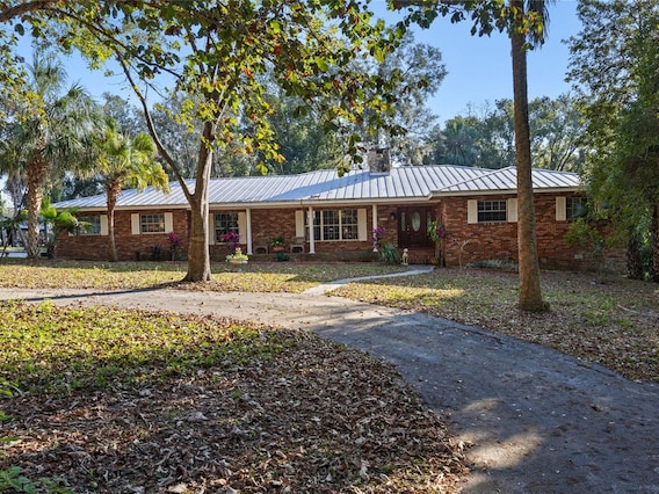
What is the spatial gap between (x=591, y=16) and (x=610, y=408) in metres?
13.4

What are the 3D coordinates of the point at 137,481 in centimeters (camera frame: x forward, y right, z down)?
(269, -110, 135)

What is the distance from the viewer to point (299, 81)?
137 inches

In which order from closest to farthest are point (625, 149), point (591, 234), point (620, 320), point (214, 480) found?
point (214, 480) → point (620, 320) → point (625, 149) → point (591, 234)

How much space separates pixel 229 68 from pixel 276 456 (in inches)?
130

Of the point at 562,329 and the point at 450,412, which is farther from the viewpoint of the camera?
the point at 562,329

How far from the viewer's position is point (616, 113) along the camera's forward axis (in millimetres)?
12011

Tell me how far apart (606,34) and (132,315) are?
47.0 feet

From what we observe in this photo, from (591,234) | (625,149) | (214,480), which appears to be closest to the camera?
(214,480)

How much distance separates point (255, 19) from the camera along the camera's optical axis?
3491 mm

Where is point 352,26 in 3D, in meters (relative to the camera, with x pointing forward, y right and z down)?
(3.58, 0.18, -1.72)

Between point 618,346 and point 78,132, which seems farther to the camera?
point 78,132

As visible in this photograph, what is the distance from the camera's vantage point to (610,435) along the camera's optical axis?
353 cm

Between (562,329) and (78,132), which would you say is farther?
(78,132)

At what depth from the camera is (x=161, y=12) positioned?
3137 mm

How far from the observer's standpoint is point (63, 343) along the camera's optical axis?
534 cm

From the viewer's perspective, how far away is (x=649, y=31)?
10.2 meters

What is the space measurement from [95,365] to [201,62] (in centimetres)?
306

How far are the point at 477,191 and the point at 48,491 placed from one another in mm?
15096

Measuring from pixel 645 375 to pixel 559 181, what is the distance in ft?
40.5

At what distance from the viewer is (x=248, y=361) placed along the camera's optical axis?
4985 mm

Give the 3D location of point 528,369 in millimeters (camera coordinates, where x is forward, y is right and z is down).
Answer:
(5104, 2236, 1375)

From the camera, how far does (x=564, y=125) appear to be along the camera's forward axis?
3151cm
